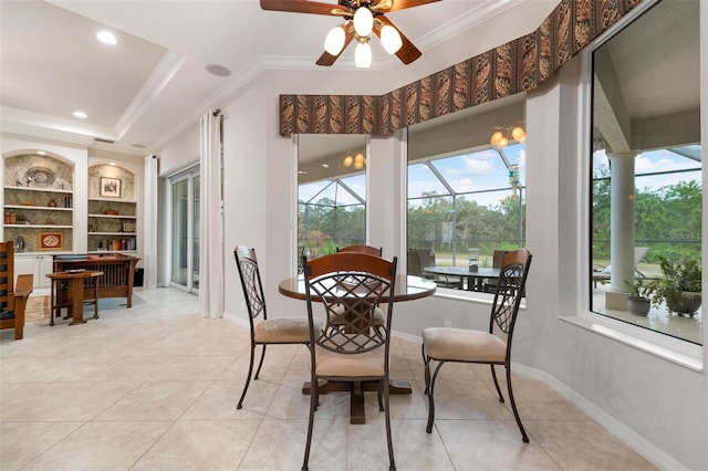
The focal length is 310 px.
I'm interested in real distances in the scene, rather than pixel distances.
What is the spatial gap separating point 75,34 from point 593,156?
16.0 ft

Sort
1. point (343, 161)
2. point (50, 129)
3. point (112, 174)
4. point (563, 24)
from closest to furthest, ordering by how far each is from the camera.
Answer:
1. point (563, 24)
2. point (343, 161)
3. point (50, 129)
4. point (112, 174)

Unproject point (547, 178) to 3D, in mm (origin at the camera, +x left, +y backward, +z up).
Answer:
(-1431, -2285, 422)

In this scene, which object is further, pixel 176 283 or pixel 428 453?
pixel 176 283

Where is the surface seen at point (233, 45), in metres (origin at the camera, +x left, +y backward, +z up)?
(1.21, -3.12, 1.92)

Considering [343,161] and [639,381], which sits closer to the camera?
[639,381]

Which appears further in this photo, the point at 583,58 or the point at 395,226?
the point at 395,226

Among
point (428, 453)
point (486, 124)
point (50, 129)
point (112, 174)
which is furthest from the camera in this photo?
point (112, 174)

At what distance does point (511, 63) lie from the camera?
237 centimetres

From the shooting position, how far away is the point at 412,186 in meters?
3.36

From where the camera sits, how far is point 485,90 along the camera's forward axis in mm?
2512

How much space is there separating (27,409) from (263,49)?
3.43 metres

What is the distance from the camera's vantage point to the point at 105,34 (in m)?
3.12

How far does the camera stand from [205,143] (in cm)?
420

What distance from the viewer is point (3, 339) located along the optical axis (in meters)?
3.13

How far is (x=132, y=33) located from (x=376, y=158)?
2.63 meters

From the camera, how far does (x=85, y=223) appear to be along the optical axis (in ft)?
19.8

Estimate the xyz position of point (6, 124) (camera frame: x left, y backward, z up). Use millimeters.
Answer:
(5805, -5145, 1855)

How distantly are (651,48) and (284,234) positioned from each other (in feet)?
10.5

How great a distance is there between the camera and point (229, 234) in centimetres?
397

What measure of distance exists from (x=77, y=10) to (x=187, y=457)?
140 inches

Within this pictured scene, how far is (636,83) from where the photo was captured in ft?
6.48

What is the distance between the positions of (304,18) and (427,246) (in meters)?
2.47
